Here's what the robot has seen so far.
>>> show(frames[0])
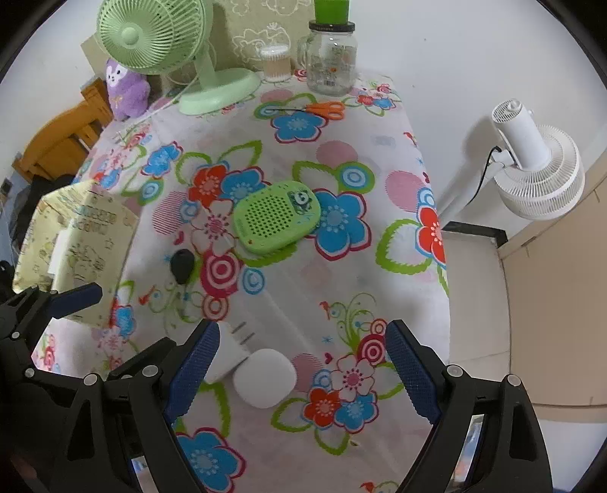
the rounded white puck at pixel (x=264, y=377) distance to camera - 177 mm
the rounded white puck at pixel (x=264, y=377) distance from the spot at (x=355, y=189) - 219 mm
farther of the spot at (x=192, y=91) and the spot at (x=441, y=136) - the spot at (x=441, y=136)
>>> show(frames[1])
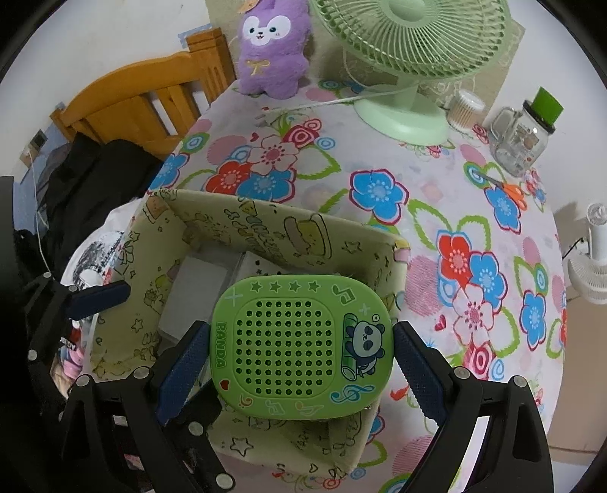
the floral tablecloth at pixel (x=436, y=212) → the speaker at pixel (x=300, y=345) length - 244 mm
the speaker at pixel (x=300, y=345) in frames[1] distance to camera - 106 mm
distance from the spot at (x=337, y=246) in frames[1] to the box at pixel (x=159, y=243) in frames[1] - 147 mm
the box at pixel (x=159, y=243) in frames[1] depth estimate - 175 mm
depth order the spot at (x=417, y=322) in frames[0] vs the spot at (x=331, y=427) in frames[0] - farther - the spot at (x=417, y=322) in frames[0]
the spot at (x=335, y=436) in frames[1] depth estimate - 116 mm
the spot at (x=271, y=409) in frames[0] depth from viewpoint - 180 mm
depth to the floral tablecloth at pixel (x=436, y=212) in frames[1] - 252 mm
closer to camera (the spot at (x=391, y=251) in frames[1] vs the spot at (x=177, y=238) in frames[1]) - the spot at (x=391, y=251) in frames[1]
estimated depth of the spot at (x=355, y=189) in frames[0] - 257 mm
